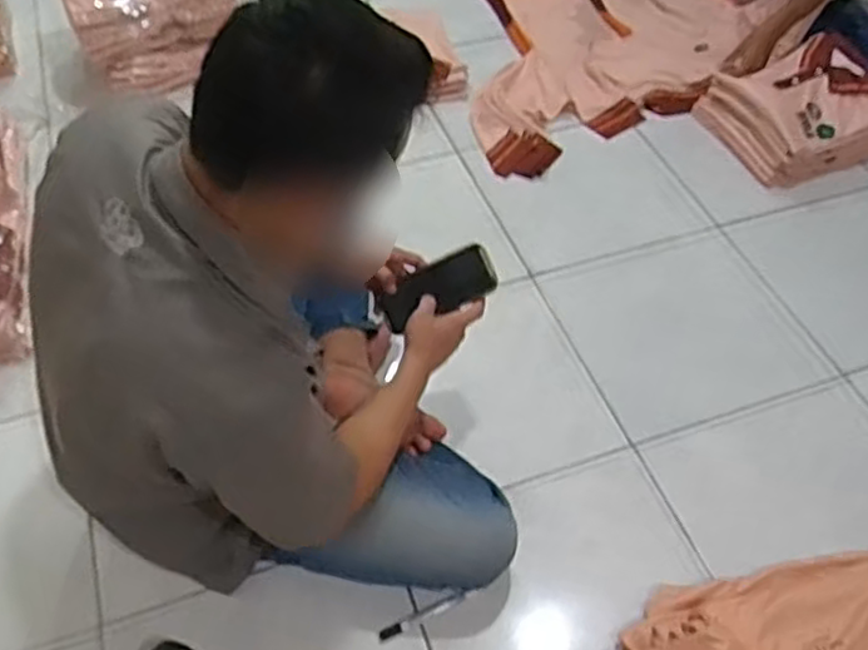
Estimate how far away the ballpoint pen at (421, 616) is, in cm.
112.5
